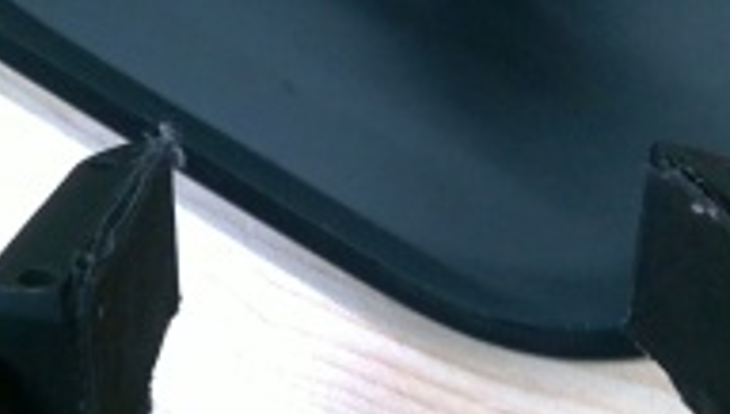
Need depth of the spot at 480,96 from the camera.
219 millimetres.

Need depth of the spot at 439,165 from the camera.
221 millimetres.

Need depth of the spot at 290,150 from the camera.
224 millimetres.

